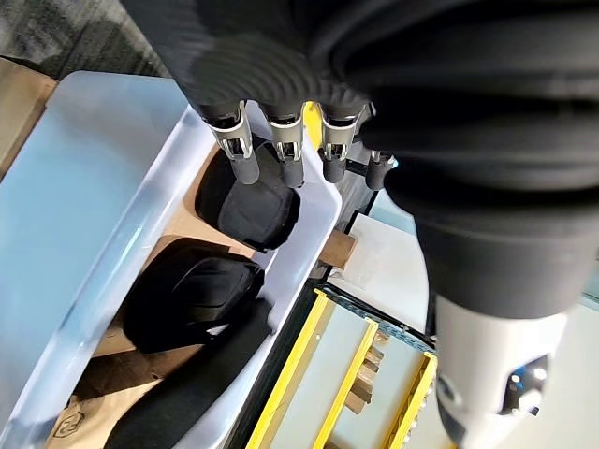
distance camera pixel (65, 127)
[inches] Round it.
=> ~12 inches
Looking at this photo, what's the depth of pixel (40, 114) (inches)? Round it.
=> ~12 inches
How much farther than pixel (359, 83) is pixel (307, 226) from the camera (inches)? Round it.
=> ~19 inches
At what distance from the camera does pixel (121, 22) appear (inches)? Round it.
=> ~18 inches
